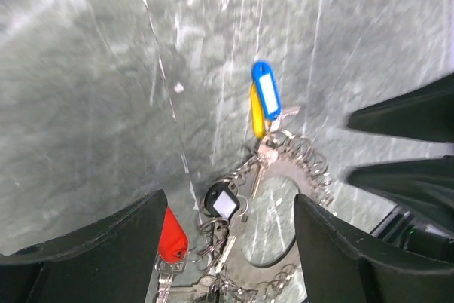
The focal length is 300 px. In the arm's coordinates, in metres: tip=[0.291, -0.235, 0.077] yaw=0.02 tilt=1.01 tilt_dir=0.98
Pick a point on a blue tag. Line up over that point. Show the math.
Blue tag: at (263, 76)
Spot straight below the gripper: (166, 180)
Offset right in the image ≈ 0.083 m
Offset up in the image ≈ 0.076 m
Image right, in the arm's axes = (cos(yaw), sin(yaw)) = (cos(0.02), sin(0.02)) = (1.000, 0.020)
Image up, in the arm's axes = (-sin(yaw), cos(yaw)) = (-0.020, 1.000)
Move = offset right × image right + offset up × image up = 0.083 × (1.000, 0.020) + 0.076 × (-0.020, 1.000) = (0.081, 0.078) m
New position = tip + move = (0.291, -0.235) + (0.081, 0.078) = (0.372, -0.157) m
Distance to move = √(0.081² + 0.078²) = 0.112 m
Lined up before moving (within 0.02 m)? 0.112 ≥ 0.02, so no
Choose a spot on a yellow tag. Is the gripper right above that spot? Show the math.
Yellow tag: at (257, 110)
Spot straight below the gripper: (166, 180)
Offset right in the image ≈ 0.080 m
Offset up in the image ≈ 0.049 m
Image right, in the arm's axes = (cos(yaw), sin(yaw)) = (cos(0.02), sin(0.02)) = (1.000, 0.020)
Image up, in the arm's axes = (-sin(yaw), cos(yaw)) = (-0.020, 1.000)
Move = offset right × image right + offset up × image up = 0.080 × (1.000, 0.020) + 0.049 × (-0.020, 1.000) = (0.079, 0.051) m
New position = tip + move = (0.291, -0.235) + (0.079, 0.051) = (0.370, -0.184) m
Distance to move = √(0.079² + 0.051²) = 0.094 m
Lined up (within 0.02 m)? 0.094 ≥ 0.02, so no
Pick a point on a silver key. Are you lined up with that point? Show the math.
Silver key: at (168, 270)
Spot straight below the gripper: (166, 180)
Offset right in the image ≈ 0.002 m
Offset up in the image ≈ -0.065 m
Image right, in the arm's axes = (cos(yaw), sin(yaw)) = (cos(0.02), sin(0.02)) = (1.000, 0.020)
Image up, in the arm's axes = (-sin(yaw), cos(yaw)) = (-0.020, 1.000)
Move = offset right × image right + offset up × image up = 0.002 × (1.000, 0.020) + (-0.065) × (-0.020, 1.000) = (0.003, -0.065) m
New position = tip + move = (0.291, -0.235) + (0.003, -0.065) = (0.294, -0.300) m
Distance to move = √(0.003² + (-0.065)²) = 0.065 m
Lined up (within 0.02 m)? 0.065 ≥ 0.02, so no
